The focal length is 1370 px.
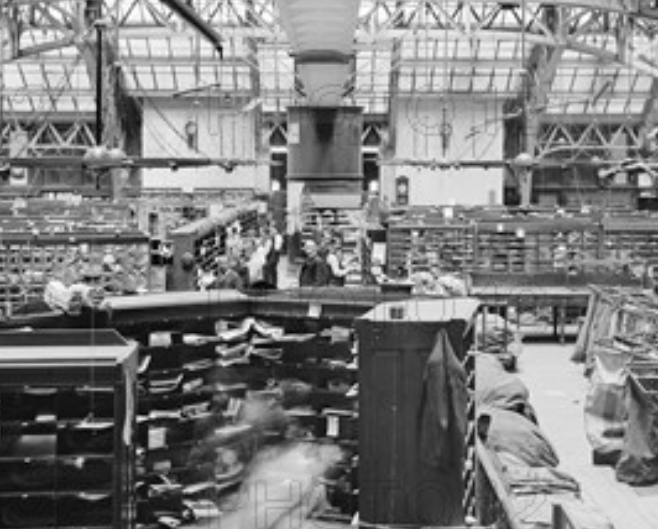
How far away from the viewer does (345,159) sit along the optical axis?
58.6ft

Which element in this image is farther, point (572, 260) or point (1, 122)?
point (1, 122)

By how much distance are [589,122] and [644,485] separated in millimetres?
30797

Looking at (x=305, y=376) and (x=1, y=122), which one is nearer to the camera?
(x=305, y=376)

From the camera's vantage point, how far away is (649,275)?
81.6ft

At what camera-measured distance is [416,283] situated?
15214 mm

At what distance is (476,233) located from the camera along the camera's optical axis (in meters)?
26.3

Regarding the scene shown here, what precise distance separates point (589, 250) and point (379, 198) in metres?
12.8

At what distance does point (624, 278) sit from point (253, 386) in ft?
46.7

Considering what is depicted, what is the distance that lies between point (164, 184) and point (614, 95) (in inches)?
583

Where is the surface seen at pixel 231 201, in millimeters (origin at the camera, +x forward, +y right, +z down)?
(41257, -2892, -1882)

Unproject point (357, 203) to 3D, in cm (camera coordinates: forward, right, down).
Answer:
(1833, 39, -81)

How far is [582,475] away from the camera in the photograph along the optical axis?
522 inches

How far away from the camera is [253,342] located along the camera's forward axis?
11319 mm

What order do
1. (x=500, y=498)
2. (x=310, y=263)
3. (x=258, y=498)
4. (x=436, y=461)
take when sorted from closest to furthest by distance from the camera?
1. (x=500, y=498)
2. (x=436, y=461)
3. (x=258, y=498)
4. (x=310, y=263)

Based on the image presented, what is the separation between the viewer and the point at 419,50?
133ft

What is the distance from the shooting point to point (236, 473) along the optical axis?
433 inches

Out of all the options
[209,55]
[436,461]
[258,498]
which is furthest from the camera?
[209,55]

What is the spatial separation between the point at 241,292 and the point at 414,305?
270cm

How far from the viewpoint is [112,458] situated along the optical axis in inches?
284

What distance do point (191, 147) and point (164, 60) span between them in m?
2.86

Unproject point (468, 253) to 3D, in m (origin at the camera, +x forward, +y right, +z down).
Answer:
(26.26, 2.70, -0.22)

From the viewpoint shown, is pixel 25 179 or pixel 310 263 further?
pixel 25 179
